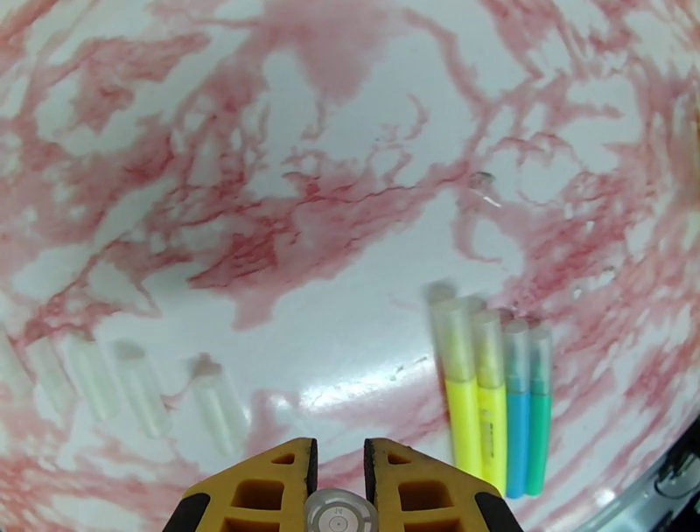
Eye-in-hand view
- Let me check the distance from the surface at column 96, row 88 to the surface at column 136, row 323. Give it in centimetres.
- I'd say 10.3 cm.
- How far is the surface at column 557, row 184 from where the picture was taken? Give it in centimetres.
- It's about 15.5 cm away.
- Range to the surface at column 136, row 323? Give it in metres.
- About 0.138 m from the camera.
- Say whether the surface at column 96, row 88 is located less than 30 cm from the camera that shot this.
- Yes.
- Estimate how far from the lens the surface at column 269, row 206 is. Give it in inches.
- The camera is 5.4 in from the surface at column 269, row 206.
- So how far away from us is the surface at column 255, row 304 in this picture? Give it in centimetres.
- It's about 14.5 cm away.
